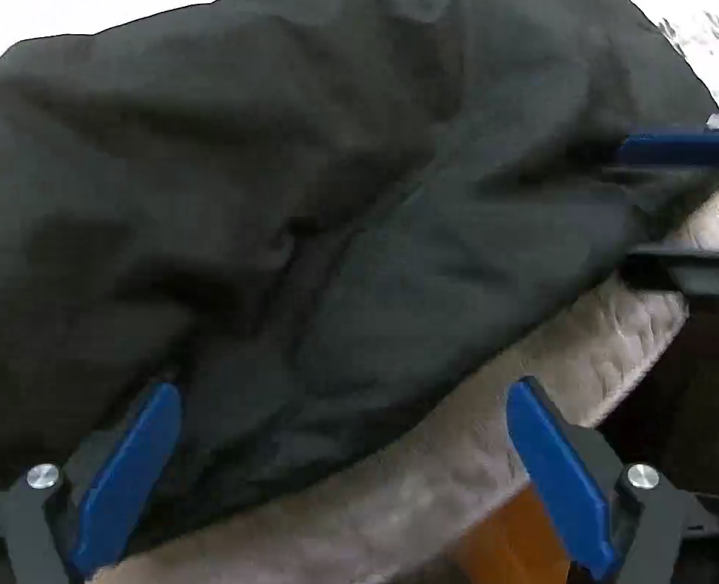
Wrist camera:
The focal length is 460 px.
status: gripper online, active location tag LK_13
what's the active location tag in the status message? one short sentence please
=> the active location tag is LK_13.
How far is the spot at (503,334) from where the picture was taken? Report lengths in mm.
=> 130
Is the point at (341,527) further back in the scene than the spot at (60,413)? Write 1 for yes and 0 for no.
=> 1
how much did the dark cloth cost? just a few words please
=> can't tell from a photo
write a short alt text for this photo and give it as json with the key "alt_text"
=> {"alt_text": "dark wrinkled fabric lying over a beige quilted surface, with blue-tipped gripper fingers at the bottom"}
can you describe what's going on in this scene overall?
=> a large piece of dark, wrinkled fabric is spread over a beige quilted surface. two gripper fingers with blue pads reach in from the bottom corners, and there are more blue and black parts at the right edge. a bit of something orange-brown shows near the bottom.
